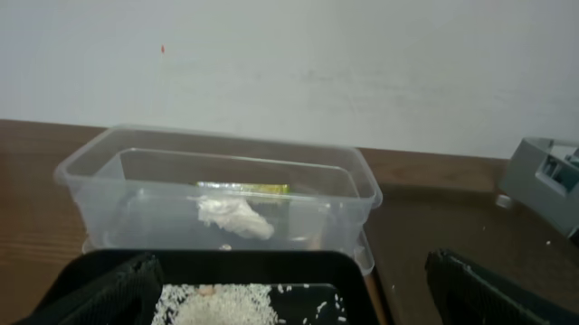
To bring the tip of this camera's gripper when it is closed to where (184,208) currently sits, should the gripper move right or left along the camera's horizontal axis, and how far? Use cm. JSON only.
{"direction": "left", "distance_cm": 10.4}

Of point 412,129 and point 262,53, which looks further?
point 412,129

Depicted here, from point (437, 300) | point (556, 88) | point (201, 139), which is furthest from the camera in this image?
point (556, 88)

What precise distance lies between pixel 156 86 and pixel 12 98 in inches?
11.12

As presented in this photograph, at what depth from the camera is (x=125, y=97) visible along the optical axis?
576 mm

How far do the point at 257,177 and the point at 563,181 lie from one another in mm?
472

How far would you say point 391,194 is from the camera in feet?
1.614

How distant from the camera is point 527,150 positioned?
0.512m

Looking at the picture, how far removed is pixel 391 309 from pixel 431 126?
458 millimetres

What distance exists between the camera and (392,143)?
654mm

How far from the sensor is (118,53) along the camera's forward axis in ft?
1.776

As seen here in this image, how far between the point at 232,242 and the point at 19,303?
19.5 centimetres

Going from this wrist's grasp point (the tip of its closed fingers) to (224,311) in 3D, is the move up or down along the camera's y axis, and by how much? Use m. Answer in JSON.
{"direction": "down", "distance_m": 0.106}

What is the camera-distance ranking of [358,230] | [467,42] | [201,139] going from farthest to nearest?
[467,42] → [201,139] → [358,230]

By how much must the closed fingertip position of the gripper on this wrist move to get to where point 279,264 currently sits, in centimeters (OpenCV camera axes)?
(-1.2, 7.2, 20.7)

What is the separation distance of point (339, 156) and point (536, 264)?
292 millimetres

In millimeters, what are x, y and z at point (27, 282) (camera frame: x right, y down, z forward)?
(-256, 116, 282)

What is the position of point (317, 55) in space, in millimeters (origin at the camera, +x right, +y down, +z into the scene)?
(50, -205, 559)

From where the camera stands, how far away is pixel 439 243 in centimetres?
39.6

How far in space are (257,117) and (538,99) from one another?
0.602 m

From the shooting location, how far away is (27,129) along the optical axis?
558 millimetres

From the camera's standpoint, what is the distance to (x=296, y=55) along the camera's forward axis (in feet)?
1.828

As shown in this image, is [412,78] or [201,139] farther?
[412,78]

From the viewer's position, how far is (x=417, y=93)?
603 mm

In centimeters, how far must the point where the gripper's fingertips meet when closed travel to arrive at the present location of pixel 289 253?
21.2

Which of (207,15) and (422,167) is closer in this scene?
(207,15)

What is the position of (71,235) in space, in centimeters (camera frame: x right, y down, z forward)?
(-25.9, 8.5, 34.1)
